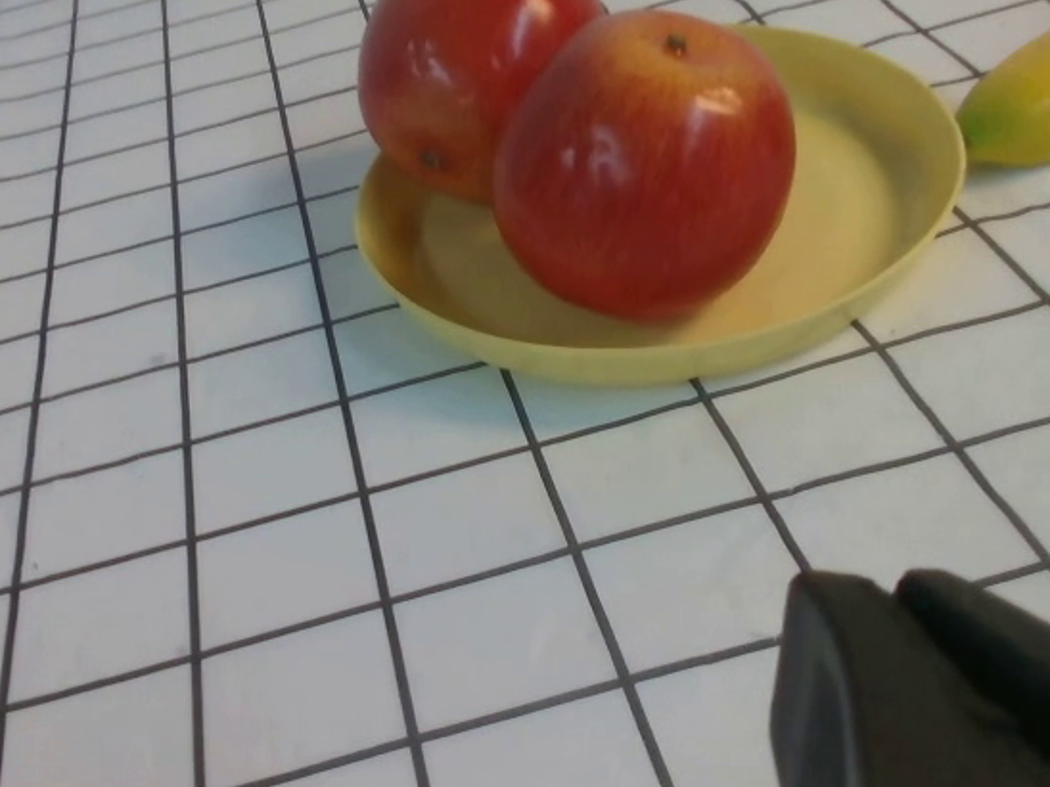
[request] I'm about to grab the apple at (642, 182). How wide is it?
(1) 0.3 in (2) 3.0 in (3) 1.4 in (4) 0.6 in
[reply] 2
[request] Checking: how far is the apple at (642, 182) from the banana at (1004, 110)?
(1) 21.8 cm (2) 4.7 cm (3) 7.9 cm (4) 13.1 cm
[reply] 4
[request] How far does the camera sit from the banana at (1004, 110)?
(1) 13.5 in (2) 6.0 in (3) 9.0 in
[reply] 1
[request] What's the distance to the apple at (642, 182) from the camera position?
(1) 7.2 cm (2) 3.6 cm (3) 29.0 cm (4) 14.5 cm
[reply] 3
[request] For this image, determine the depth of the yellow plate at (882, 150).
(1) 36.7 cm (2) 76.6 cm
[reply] 1
